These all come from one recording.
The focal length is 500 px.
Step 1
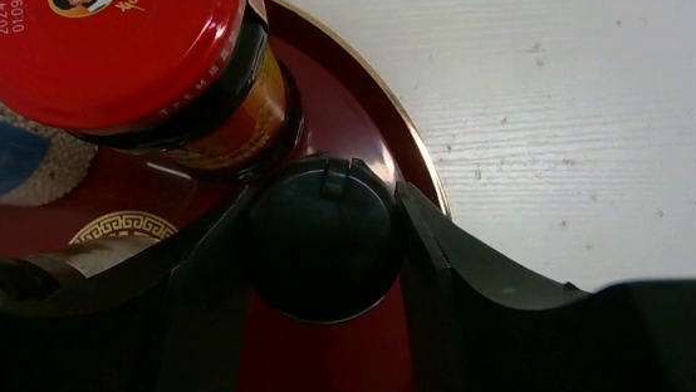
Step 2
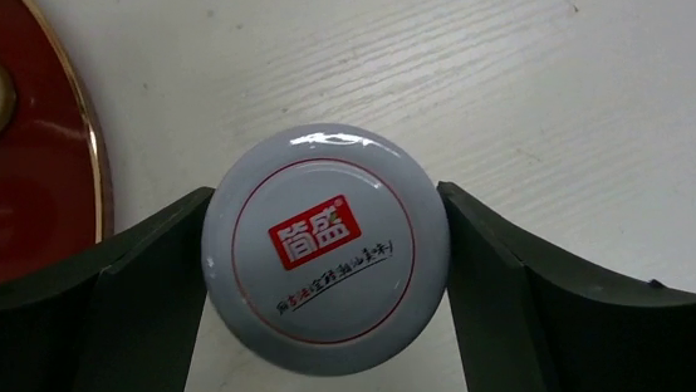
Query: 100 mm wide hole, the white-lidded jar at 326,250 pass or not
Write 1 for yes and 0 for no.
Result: 1
